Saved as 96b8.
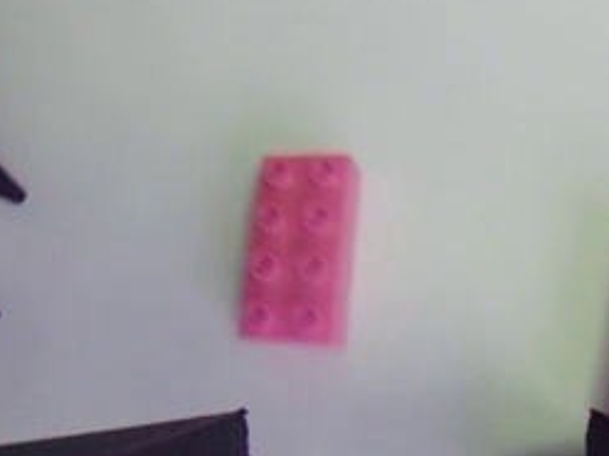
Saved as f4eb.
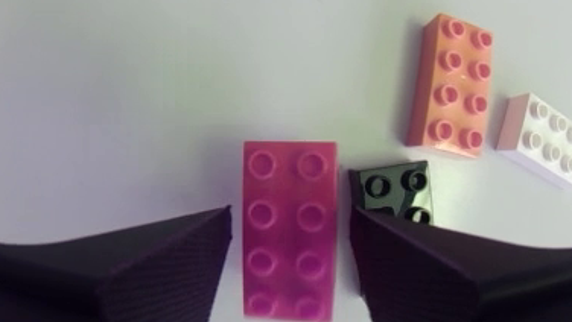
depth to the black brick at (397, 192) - 13.8 cm
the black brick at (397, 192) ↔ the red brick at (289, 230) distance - 4.7 cm
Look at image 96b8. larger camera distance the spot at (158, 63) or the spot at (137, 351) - the spot at (158, 63)
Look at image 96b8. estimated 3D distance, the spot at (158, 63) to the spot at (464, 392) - 19.2 cm
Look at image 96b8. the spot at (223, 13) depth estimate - 24.5 cm
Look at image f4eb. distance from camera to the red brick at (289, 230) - 13.3 cm
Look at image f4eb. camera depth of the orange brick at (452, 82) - 13.7 cm
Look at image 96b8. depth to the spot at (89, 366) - 21.3 cm
